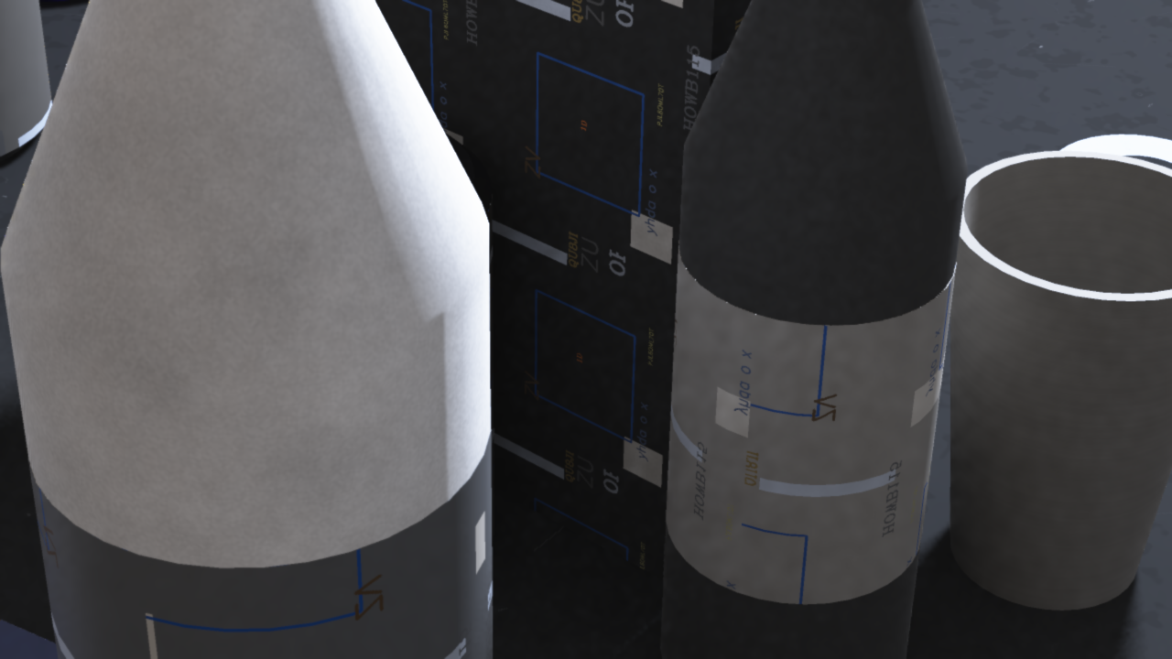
How far does the cup @ column 1060, row 374 lie from the point of view of this shot, in metres?
Answer: 0.521
How far does the point at column 188, row 658 lie from the point of view of this shot, in metres?
Answer: 0.354
How far does the point at column 53, row 401 lie from the point of view of this shot, in metres?
Answer: 0.339
How far does the point at column 447, row 536 lie from the point of view of this shot, in metres?
Answer: 0.361
